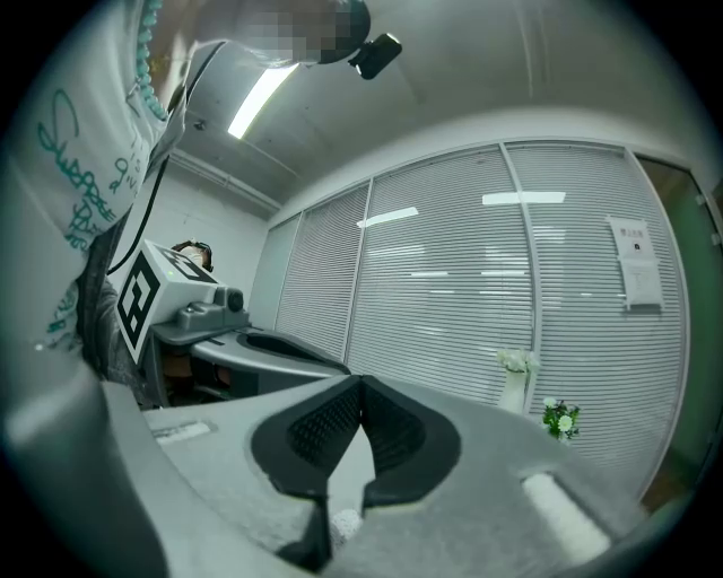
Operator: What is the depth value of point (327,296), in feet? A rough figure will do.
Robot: 5 feet.
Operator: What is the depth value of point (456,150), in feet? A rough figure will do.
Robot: 3 feet.
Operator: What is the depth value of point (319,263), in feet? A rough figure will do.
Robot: 5 feet.
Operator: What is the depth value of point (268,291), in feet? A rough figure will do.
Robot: 7 feet.
